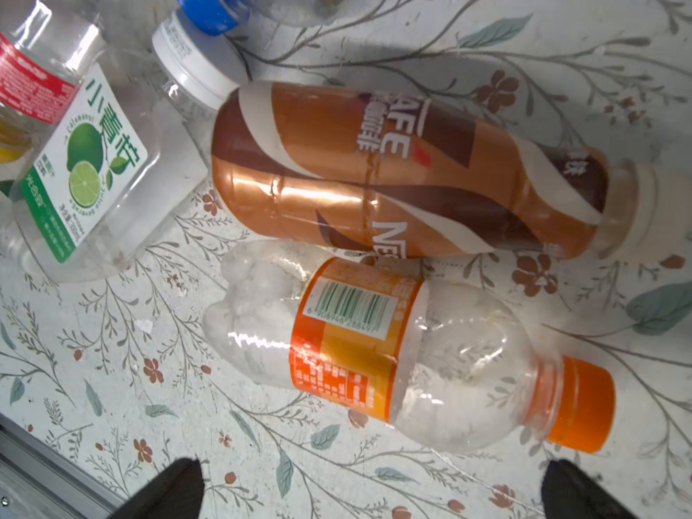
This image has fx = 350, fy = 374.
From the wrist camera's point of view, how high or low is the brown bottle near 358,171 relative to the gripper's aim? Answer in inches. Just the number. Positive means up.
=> 2.6
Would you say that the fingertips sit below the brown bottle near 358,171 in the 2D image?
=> yes
